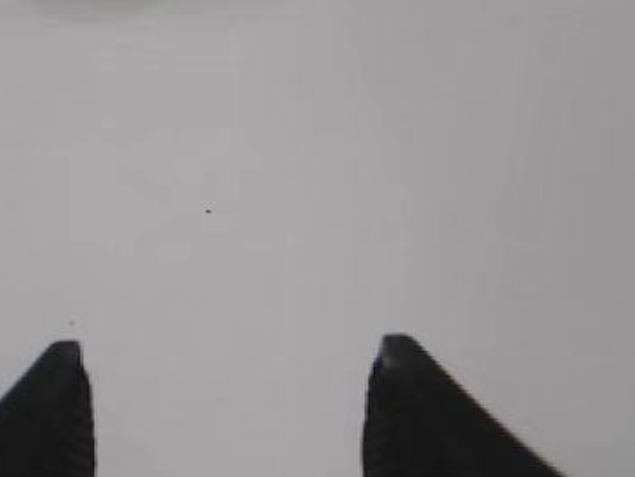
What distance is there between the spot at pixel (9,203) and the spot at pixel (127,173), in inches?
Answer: 2.2 in
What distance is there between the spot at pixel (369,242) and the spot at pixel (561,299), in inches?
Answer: 3.3 in
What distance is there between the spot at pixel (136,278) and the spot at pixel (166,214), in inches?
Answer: 1.4 in
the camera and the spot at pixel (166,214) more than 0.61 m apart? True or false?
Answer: false
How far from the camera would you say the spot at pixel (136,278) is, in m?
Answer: 0.376 m
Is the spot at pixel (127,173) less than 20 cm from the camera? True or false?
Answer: false
